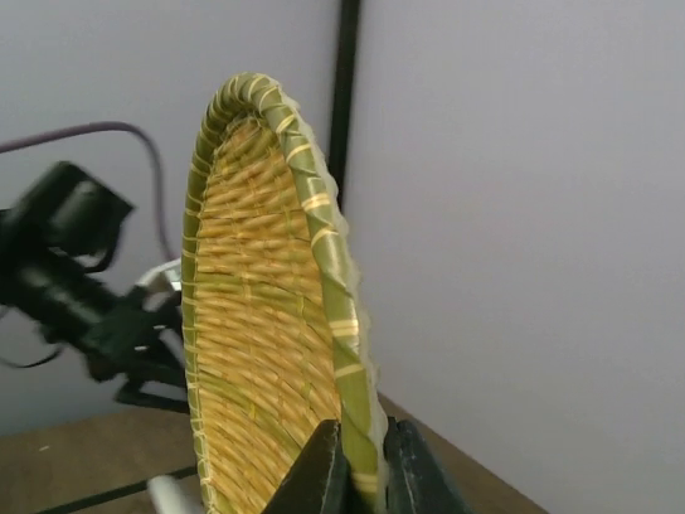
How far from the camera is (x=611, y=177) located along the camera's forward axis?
0.510m

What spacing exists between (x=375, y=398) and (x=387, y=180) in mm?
745

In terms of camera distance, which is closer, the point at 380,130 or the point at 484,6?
the point at 484,6

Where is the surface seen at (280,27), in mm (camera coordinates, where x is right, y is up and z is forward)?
(-102, 376, 817)

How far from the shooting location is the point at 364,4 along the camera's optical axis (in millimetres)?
841

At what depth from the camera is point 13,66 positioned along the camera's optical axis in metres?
0.628

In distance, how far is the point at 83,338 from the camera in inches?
14.78

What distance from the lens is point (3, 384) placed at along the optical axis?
69.5 cm

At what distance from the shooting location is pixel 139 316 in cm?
38.3

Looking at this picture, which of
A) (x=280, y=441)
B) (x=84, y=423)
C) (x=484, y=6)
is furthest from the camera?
(x=84, y=423)

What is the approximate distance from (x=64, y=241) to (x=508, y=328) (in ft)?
1.651

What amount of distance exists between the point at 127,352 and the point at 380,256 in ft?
1.717

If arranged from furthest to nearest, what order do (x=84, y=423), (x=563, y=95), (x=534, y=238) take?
(x=84, y=423) → (x=534, y=238) → (x=563, y=95)

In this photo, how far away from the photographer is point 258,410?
0.173m

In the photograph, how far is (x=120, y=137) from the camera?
716 mm

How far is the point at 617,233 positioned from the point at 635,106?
0.129 metres

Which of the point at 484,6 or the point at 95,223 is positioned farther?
the point at 484,6

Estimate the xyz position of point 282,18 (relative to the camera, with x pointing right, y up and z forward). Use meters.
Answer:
(-0.098, 0.391, 0.816)

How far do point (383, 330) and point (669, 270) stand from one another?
46.1cm

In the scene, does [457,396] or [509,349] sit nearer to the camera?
[509,349]

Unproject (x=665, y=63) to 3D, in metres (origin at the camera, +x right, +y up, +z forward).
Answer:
(0.312, 0.186, 0.464)

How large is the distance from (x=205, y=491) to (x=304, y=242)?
0.131 metres

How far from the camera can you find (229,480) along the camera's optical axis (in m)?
0.192
